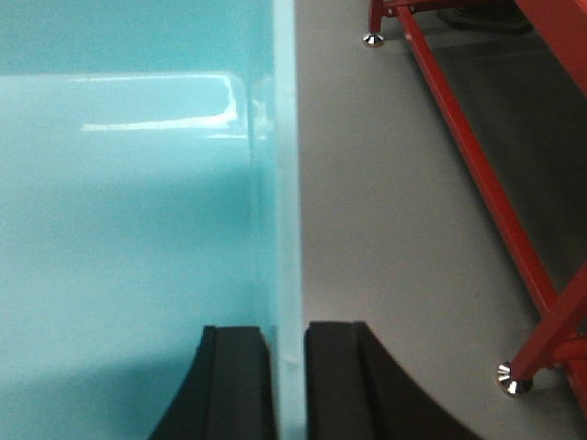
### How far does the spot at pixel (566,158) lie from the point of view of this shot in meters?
Around 1.59 meters.

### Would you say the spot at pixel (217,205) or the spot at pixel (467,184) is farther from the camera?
Farther: the spot at pixel (467,184)

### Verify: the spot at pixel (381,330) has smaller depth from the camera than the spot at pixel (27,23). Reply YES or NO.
NO

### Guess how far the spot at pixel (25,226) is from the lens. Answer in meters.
Close to 0.21 meters.

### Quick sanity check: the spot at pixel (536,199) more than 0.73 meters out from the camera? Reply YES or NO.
YES

